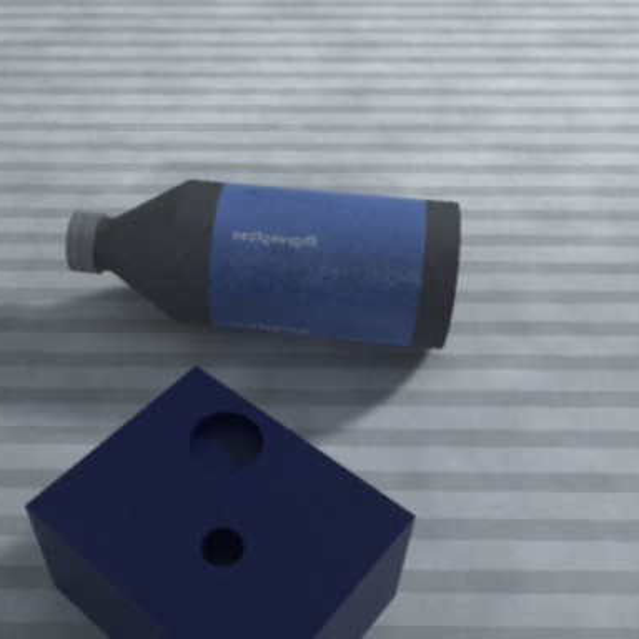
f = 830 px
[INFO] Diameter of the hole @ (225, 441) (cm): 2.6 cm
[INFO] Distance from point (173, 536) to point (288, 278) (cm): 13.4 cm
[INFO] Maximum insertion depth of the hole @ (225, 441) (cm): 0.7 cm
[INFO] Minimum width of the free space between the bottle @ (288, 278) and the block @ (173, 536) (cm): 5.5 cm
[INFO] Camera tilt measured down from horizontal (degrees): 45°
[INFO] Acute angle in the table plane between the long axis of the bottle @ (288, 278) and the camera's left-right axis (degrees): 5°
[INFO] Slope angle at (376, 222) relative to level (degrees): 11°
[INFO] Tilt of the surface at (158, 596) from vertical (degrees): 90°
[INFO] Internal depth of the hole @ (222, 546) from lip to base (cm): 1.2 cm
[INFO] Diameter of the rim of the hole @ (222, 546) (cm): 1.4 cm
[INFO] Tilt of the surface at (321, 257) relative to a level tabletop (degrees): 43°
